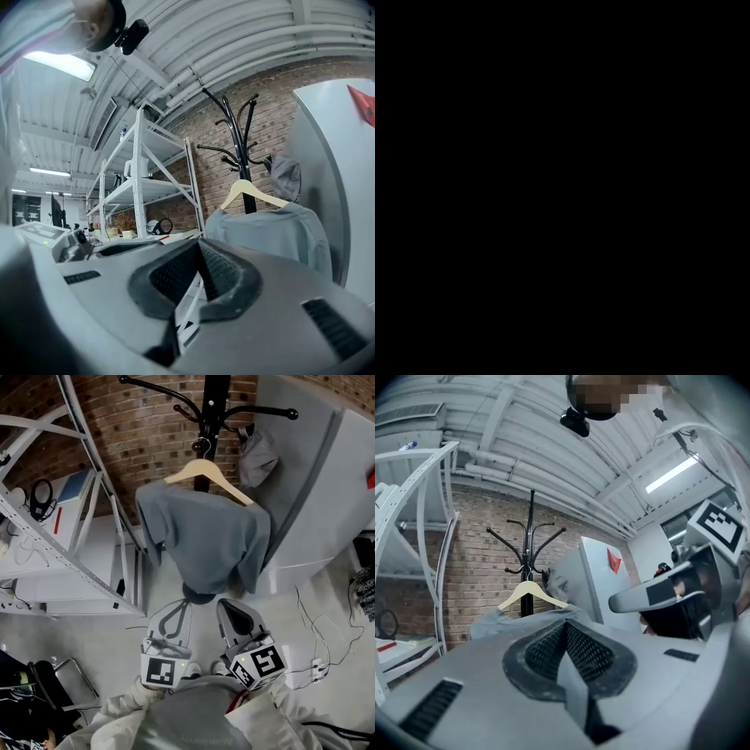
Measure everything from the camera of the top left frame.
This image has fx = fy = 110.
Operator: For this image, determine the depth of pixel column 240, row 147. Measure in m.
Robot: 0.430 meters
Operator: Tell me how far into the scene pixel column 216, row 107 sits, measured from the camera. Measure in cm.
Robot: 107.9 centimeters
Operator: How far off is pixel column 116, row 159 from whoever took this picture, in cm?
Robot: 111.2 centimeters
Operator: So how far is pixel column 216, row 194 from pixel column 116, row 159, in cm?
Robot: 113.5 centimeters
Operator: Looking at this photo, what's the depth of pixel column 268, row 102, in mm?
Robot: 731 millimeters
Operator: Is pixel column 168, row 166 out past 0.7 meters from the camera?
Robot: Yes
